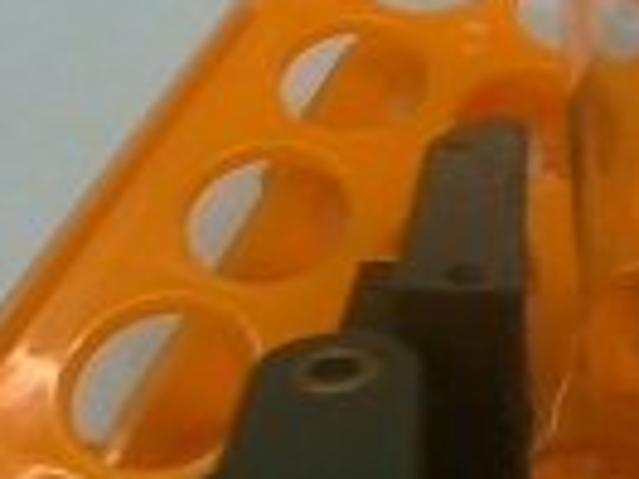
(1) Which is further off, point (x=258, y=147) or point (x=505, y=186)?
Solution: point (x=258, y=147)
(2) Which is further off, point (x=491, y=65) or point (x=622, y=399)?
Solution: point (x=491, y=65)
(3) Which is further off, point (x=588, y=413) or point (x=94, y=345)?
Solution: point (x=94, y=345)
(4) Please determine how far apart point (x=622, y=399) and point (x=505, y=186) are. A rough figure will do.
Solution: approximately 2cm
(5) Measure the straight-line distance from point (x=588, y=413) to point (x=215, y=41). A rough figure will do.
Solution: approximately 7cm
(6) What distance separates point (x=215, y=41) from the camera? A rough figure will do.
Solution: approximately 14cm
